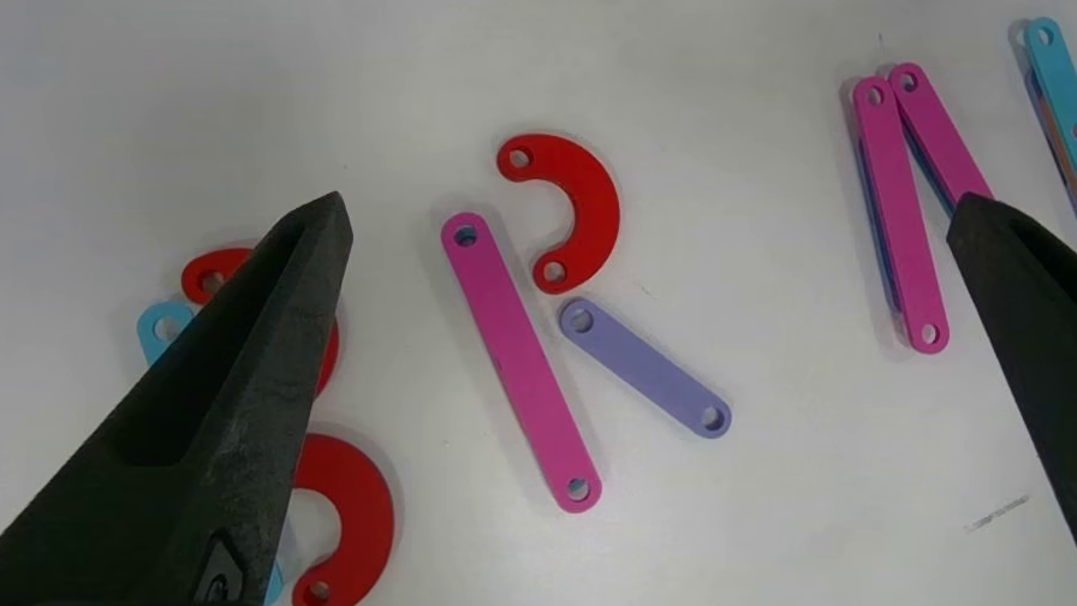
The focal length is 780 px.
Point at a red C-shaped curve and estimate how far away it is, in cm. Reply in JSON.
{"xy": [339, 471], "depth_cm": 30.2}
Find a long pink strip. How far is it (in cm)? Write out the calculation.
Location: (878, 120)
Edges: (867, 78), (930, 353)
Apparent span = sqrt((930 - 867)**2 + (353 - 78)**2) = 282 px
True span ~ 12.9 cm
Depth = focal length * true span / apparent span = 780 * 12.9 / 282 = 35.7 cm
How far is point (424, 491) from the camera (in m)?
0.312
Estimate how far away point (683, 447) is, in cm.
33.5
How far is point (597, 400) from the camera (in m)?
0.330
